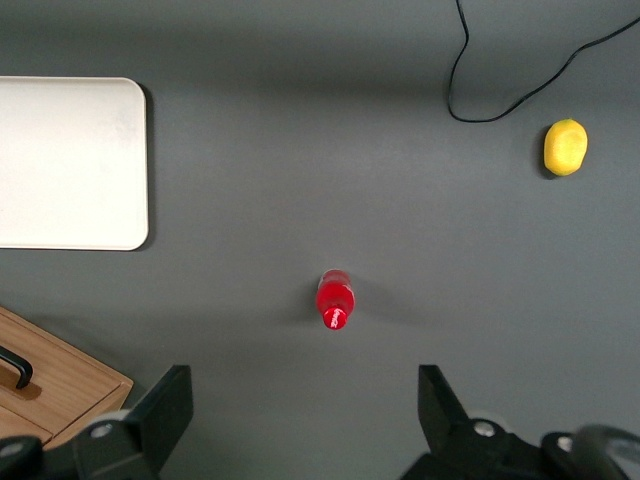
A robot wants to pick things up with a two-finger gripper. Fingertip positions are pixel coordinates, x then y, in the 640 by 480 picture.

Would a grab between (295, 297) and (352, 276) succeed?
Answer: No

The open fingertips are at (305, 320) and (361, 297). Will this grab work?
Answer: Yes

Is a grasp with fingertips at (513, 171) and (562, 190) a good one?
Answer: No

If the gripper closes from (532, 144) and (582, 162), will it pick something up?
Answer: Yes

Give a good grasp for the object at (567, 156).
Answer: [[559, 178], [562, 118]]

